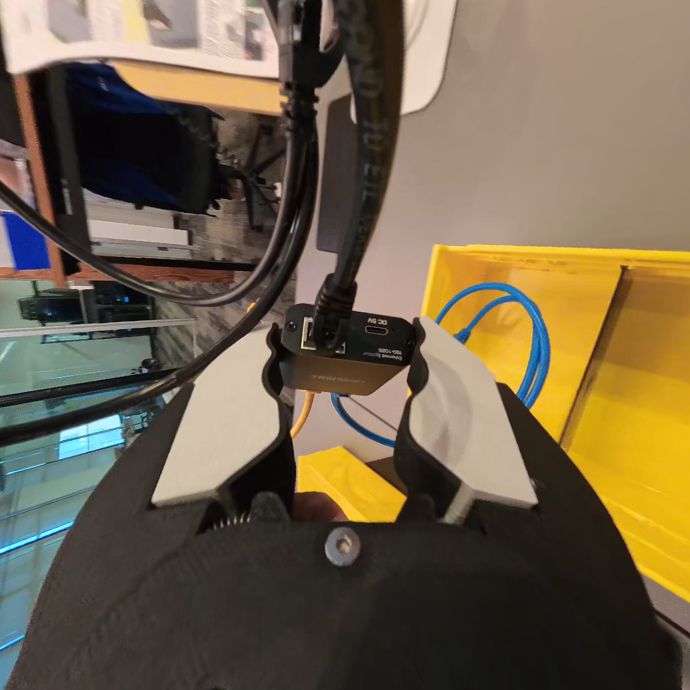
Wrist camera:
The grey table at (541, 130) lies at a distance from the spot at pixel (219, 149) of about 1575 millimeters.
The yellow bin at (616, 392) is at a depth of 277 millimeters.
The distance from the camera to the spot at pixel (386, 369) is 118 millimeters.
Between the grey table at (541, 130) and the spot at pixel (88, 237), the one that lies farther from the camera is the spot at pixel (88, 237).
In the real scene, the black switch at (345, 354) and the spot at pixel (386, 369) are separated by 19 millimeters, point to point.
